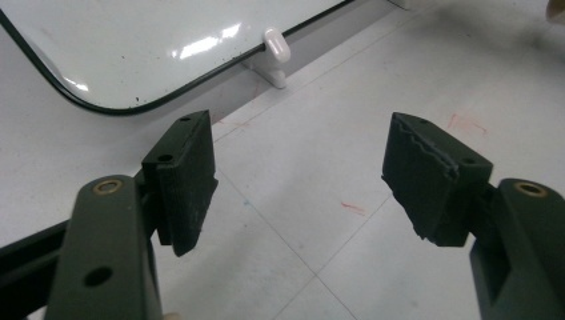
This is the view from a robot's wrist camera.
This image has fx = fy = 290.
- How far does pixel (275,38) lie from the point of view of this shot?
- 0.177 m
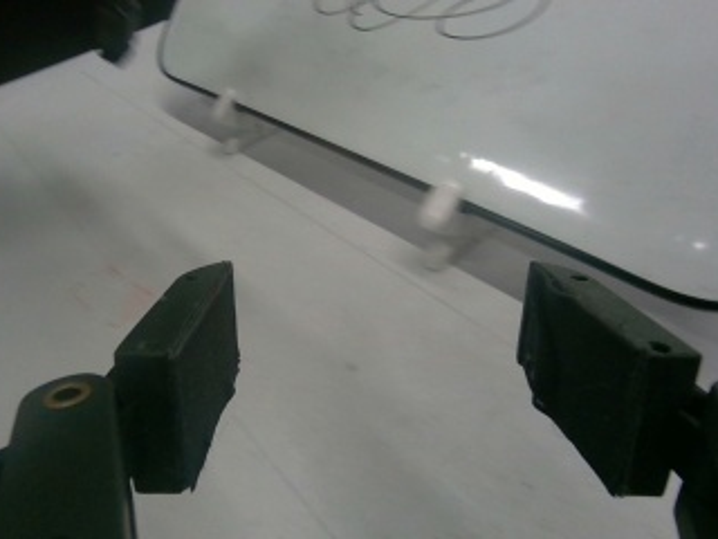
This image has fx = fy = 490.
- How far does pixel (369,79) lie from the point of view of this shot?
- 0.240 m
